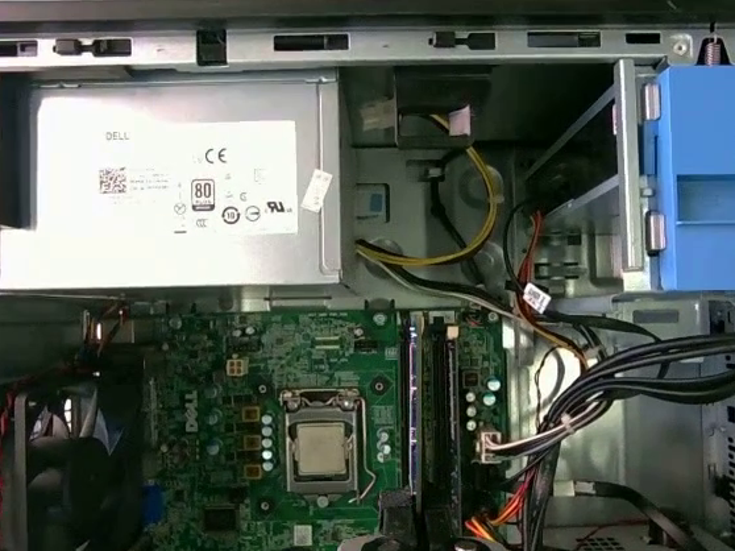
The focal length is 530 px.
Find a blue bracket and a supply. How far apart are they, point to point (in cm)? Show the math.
Blue bracket: at (711, 169), depth ~ 18.4 cm
Supply: at (163, 182), depth ~ 19.5 cm
Gap across the image ~ 19.9 cm
Depth gap = 19.5 - 18.4 = 1.1 cm
Straight-line distance = sqrt(gap across the image**2 + depth gap**2) = sqrt(19.9**2 + 1.1**2) = 19.9 cm
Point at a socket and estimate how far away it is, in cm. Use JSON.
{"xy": [323, 454], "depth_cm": 32.8}
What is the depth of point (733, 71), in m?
0.186
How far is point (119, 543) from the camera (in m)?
0.261
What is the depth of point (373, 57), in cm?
18.8
